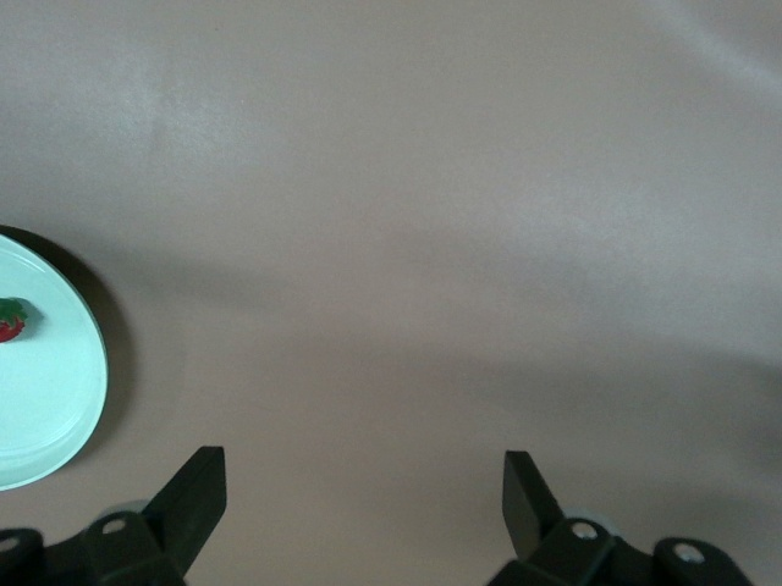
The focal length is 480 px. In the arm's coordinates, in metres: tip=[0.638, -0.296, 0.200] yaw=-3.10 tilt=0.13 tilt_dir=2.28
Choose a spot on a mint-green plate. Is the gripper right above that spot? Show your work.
Mint-green plate: at (53, 365)
Where the gripper would land: (359, 329)
Gap right in the image ~ -0.226 m
Gap up in the image ~ -0.017 m
Image right, in the arm's axes = (cos(yaw), sin(yaw)) = (cos(-3.10), sin(-3.10)) = (-0.999, -0.042)
Image up, in the arm's axes = (-sin(yaw), cos(yaw)) = (0.042, -0.999)
Move = gap right * image right + gap up * image up = -0.226 * (-0.999, -0.042) + (-0.017) * (0.042, -0.999) = (0.225, 0.026) m
Target = tip + move = (0.638, -0.296) + (0.225, 0.026) = (0.863, -0.270) m
Length of the move = sqrt(0.225**2 + 0.026**2) = 0.226 m
Lined up (within 0.02 m)? 0.226 >= 0.02, so no
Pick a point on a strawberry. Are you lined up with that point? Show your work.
Strawberry: at (12, 314)
Where the gripper would land: (359, 329)
Gap right in the image ~ -0.238 m
Gap up in the image ~ 0.026 m
Image right, in the arm's axes = (cos(yaw), sin(yaw)) = (cos(-3.10), sin(-3.10)) = (-0.999, -0.042)
Image up, in the arm's axes = (-sin(yaw), cos(yaw)) = (0.042, -0.999)
Move = gap right * image right + gap up * image up = -0.238 * (-0.999, -0.042) + 0.026 * (0.042, -0.999) = (0.239, -0.016) m
Target = tip + move = (0.638, -0.296) + (0.239, -0.016) = (0.877, -0.312) m
Length of the move = sqrt(0.239**2 + (-0.016)**2) = 0.240 m
Lined up (within 0.02 m)? 0.240 >= 0.02, so no
